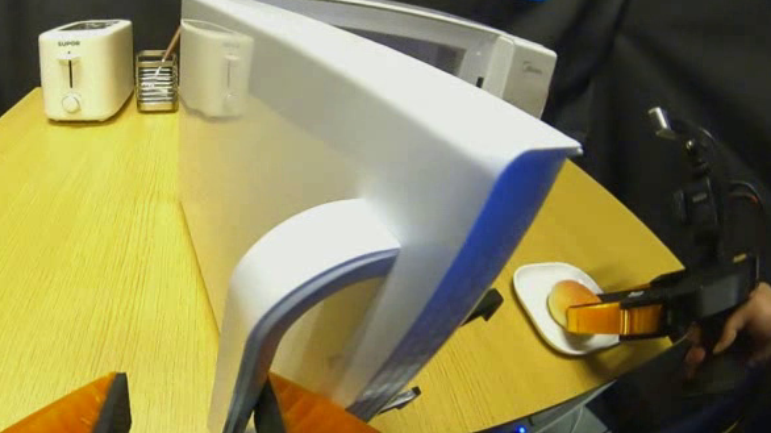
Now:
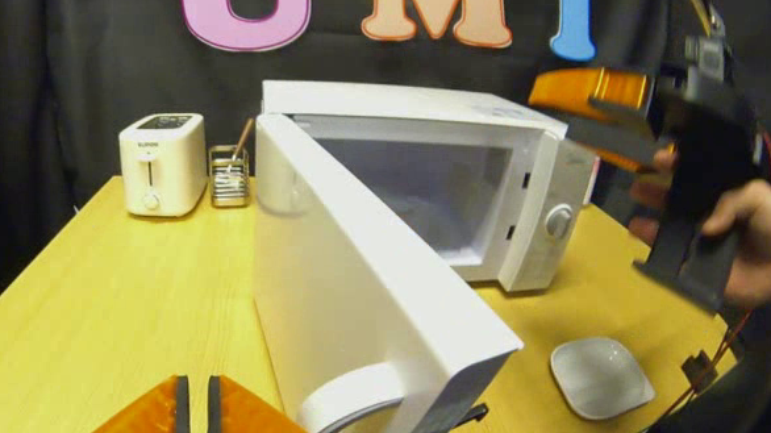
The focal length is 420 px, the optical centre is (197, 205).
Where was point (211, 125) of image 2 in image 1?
[139, 32]
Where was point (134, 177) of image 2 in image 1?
[54, 77]
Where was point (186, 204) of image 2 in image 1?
[109, 108]
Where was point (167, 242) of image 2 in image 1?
[87, 147]
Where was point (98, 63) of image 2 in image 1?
out of view
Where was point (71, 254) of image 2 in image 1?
out of view
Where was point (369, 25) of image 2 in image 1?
out of view
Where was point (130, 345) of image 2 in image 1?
[40, 253]
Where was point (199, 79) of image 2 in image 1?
out of view
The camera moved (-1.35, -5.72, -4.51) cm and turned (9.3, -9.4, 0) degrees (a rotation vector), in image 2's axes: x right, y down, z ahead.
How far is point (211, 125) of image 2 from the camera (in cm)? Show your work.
In image 1: (139, 32)
Lens distortion: too large to triangulate
Depth by eye ≈ 87.6 cm
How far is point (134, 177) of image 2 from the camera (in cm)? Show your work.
In image 1: (54, 77)
Lens distortion: too large to triangulate
Depth by eye ≈ 67.2 cm
